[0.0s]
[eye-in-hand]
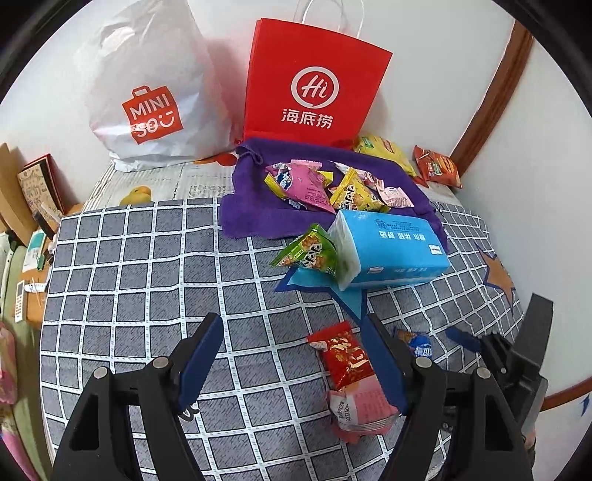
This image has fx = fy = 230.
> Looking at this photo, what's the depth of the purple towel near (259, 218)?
26.3 centimetres
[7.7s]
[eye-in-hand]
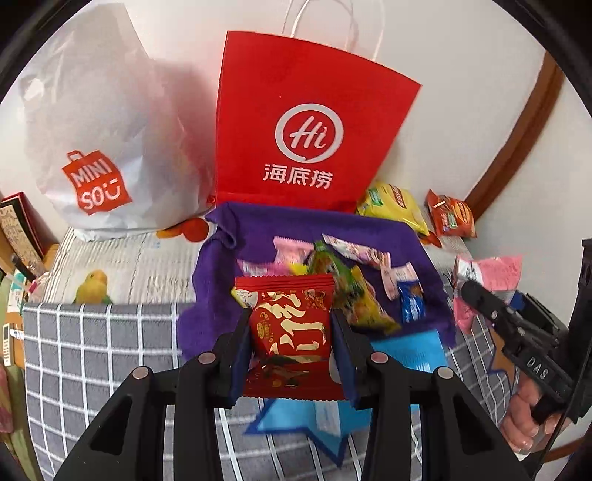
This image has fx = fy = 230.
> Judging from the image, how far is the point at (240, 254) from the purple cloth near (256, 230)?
5.1 centimetres
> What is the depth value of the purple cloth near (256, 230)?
33.2 centimetres
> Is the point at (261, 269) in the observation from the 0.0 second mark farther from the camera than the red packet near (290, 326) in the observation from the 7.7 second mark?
yes
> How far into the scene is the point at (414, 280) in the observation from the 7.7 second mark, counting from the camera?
31.7 centimetres
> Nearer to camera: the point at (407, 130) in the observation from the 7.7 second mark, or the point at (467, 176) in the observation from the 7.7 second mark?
the point at (407, 130) in the observation from the 7.7 second mark
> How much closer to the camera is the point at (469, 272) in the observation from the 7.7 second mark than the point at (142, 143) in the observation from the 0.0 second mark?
13.8 centimetres
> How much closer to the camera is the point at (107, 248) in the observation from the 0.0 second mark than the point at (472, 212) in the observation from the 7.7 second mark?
30.3 centimetres
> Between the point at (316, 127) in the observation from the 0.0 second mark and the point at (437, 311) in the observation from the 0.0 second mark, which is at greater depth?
the point at (316, 127) in the observation from the 0.0 second mark
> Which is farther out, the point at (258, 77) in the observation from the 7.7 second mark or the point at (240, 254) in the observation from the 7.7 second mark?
the point at (240, 254) in the observation from the 7.7 second mark
